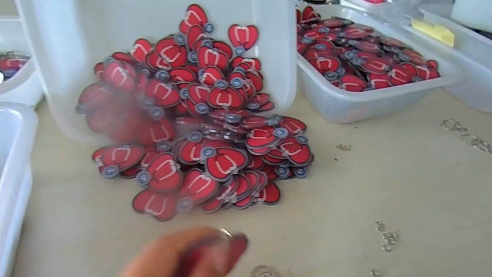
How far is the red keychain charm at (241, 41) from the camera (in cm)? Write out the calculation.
Edges: (240, 25), (240, 55)
Physical span ≈ 5.0 cm
Span in the image = 55 − 25 = 30 px
Focal length ≈ 270 px
Distance = focal length × physical span ÷ span in the image = 270 × 5.0 ÷ 30 = 45.0 cm
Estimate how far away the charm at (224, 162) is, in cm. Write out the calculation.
Edges: (200, 157), (248, 157)
Physical span ≈ 5.8 cm
Span in the image = 248 − 200 = 48 px
Distance = focal length × physical span ÷ span in the image = 270 × 5.8 ÷ 48 = 32.6 cm
